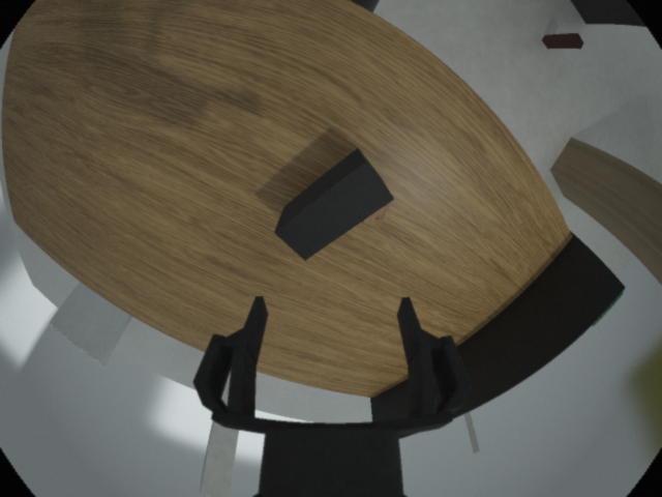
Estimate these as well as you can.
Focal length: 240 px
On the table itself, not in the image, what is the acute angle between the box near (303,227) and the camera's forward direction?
51°.
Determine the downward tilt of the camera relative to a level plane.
55°.
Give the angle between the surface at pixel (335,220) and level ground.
0°.
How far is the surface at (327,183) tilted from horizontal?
89°.
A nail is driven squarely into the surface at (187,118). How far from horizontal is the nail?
90°.
